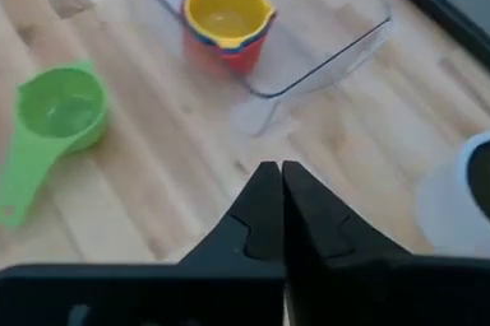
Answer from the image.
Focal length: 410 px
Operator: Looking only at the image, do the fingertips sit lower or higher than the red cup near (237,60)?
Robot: Lower.
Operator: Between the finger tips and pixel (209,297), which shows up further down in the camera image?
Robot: Pixel (209,297).
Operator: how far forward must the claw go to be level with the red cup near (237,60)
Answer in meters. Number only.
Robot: 0.277
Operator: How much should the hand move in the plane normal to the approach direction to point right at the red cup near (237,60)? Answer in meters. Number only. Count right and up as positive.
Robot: (-0.009, -0.035)
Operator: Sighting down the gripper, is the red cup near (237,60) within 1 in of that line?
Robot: No.
